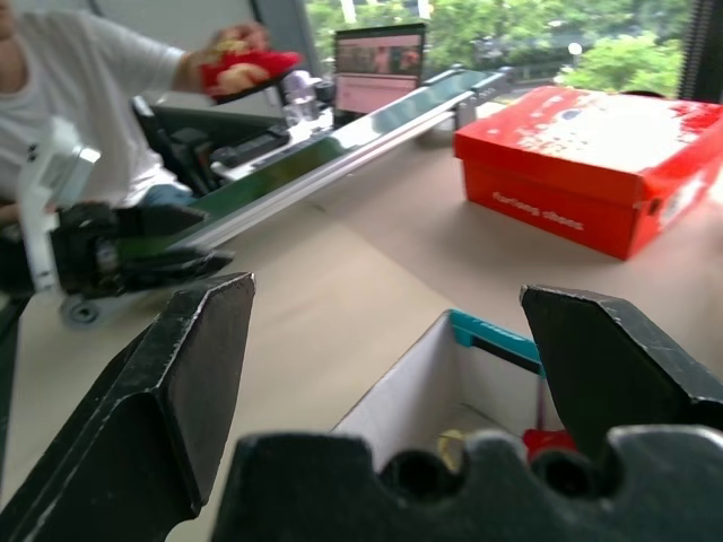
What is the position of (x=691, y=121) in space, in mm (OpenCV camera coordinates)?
(297, -132, 395)

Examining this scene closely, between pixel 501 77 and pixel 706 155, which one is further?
pixel 501 77

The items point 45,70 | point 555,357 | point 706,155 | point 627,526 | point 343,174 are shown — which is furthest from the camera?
point 45,70

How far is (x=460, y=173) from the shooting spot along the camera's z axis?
1.955 feet

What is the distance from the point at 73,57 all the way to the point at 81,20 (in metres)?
0.068

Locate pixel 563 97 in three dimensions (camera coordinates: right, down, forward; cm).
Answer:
(23.4, -19.6, 50.5)

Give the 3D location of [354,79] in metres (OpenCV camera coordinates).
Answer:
(-0.006, -0.441, 1.035)

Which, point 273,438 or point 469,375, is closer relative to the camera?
point 273,438

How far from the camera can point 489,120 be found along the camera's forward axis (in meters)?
0.497

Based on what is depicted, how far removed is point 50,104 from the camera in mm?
849

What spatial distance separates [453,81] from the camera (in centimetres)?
64.1

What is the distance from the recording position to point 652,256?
0.390 m

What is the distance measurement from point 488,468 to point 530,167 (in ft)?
1.379

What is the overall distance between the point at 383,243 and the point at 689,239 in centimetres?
28.7

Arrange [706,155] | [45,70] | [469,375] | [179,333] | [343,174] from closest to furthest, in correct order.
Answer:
[179,333] → [469,375] → [706,155] → [343,174] → [45,70]

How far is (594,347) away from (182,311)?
0.069 meters

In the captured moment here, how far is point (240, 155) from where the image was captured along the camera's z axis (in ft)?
3.415

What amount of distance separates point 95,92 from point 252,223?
631 millimetres

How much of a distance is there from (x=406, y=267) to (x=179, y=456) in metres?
0.405

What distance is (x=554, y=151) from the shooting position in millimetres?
405

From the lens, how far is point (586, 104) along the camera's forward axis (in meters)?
0.476

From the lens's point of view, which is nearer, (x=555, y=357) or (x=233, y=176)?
(x=555, y=357)

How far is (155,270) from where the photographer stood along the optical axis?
1.178 ft
